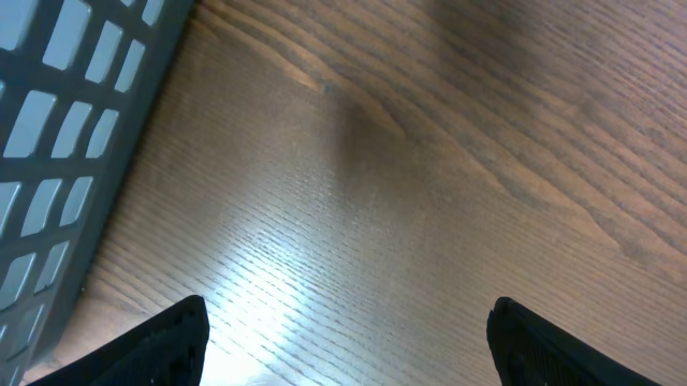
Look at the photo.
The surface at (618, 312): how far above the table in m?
0.000
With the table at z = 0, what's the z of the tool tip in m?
0.132
